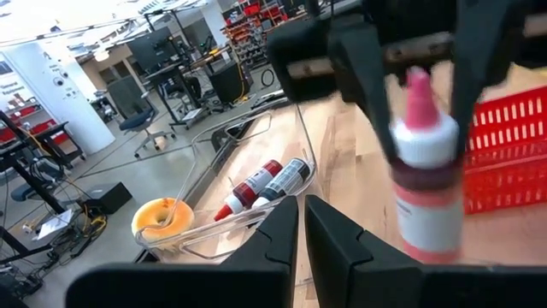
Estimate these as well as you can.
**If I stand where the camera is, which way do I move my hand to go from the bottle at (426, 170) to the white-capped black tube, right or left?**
left

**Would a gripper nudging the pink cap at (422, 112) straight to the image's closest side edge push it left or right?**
right

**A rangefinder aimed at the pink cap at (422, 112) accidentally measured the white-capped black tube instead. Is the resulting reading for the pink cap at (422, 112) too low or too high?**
too high

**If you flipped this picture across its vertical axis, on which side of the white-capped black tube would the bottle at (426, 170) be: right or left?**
left

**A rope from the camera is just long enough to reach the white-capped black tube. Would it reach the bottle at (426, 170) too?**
yes

